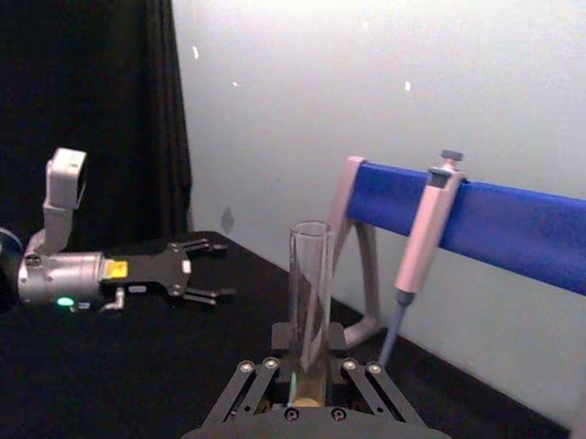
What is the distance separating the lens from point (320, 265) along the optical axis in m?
0.123

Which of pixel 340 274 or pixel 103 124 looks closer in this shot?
pixel 340 274

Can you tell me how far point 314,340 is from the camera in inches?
5.20

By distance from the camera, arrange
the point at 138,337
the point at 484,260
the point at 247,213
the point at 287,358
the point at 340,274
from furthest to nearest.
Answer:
the point at 247,213, the point at 340,274, the point at 138,337, the point at 484,260, the point at 287,358

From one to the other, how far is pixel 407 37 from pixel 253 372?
1.558 feet

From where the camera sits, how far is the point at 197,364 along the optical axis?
1.530ft

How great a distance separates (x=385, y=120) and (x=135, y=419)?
484 mm

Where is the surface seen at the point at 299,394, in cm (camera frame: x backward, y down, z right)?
(-13.8, 6.7, 0.4)

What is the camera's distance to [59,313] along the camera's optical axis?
56.6 centimetres

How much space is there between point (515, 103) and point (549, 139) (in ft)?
0.170

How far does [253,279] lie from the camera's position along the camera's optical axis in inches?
27.75

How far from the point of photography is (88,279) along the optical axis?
388mm

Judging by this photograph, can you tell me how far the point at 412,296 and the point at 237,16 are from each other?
0.673 metres

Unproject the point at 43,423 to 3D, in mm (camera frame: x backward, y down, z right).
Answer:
(-370, 211, -255)

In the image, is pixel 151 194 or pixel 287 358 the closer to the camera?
pixel 287 358

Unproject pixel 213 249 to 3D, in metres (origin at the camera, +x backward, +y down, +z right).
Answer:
(-0.483, 0.039, -0.103)

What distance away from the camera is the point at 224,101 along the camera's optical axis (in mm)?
833

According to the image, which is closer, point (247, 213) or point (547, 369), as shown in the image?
point (547, 369)

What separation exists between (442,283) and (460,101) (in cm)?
23.4

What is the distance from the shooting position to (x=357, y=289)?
24.11 inches

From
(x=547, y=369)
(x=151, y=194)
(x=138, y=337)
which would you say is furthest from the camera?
(x=151, y=194)

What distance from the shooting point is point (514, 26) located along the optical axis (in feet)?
1.228

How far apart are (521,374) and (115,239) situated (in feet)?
3.133
